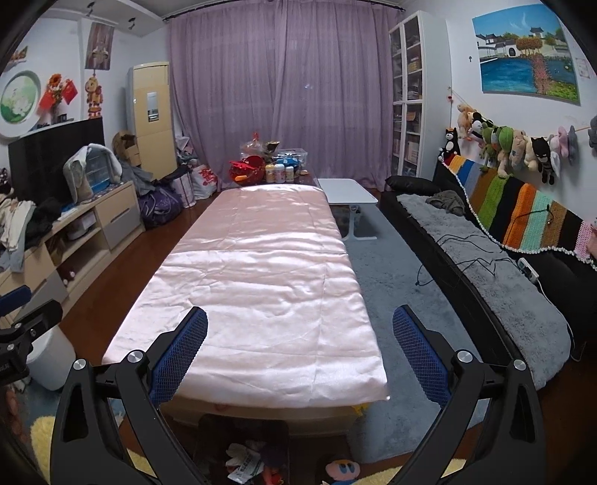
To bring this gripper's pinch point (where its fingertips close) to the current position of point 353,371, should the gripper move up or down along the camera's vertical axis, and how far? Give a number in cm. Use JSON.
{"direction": "down", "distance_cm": 16.2}

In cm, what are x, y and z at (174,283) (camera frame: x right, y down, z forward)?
(-31.1, 9.5, 51.5)

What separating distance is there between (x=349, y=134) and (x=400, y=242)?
4.911 ft

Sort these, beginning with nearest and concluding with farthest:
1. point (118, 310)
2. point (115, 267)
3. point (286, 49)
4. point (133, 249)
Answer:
point (118, 310), point (115, 267), point (133, 249), point (286, 49)

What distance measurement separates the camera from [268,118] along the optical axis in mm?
2227

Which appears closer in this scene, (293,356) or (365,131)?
(293,356)

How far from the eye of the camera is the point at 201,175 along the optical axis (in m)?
2.325

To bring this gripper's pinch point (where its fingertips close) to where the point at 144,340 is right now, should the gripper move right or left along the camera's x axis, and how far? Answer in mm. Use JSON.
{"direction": "left", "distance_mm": 310}

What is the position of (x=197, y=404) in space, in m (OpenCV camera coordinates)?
(-0.222, 0.352, 0.383)

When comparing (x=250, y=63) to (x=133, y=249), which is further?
(x=250, y=63)

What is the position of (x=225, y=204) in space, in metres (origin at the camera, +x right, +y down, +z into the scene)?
(-0.326, -0.187, 0.997)

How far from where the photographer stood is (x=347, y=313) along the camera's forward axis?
433 mm

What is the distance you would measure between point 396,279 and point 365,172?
5.734ft

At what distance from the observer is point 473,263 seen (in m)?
0.832

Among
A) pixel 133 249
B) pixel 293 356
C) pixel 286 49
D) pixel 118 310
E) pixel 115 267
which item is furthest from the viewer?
pixel 286 49

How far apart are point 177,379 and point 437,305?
1118 millimetres

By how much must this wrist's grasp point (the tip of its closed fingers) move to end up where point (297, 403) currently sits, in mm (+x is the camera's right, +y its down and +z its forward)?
(-2, 198, 154)

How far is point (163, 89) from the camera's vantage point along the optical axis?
1.680 meters

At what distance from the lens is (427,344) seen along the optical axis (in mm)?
77

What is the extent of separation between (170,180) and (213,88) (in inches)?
45.26

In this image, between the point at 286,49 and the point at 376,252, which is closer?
the point at 376,252

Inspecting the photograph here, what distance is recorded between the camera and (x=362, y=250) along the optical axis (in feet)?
4.499

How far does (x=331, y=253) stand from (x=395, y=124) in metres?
2.258

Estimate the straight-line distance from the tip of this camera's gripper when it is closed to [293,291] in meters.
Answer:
0.374

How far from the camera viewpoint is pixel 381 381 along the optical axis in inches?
11.67

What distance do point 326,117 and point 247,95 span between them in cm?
91.3

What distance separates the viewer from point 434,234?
111.8 cm
